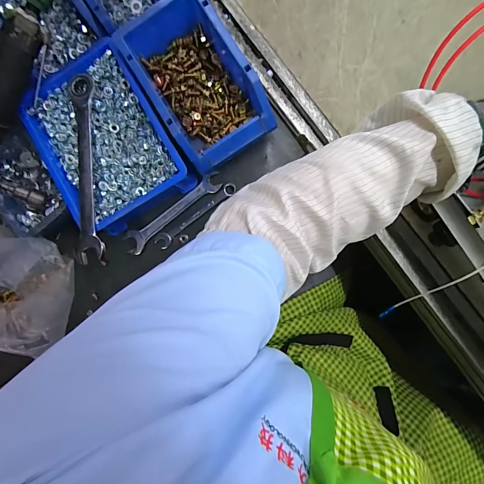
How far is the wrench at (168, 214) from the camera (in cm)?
41.0
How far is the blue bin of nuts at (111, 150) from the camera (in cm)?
39.0
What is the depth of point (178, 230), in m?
0.405
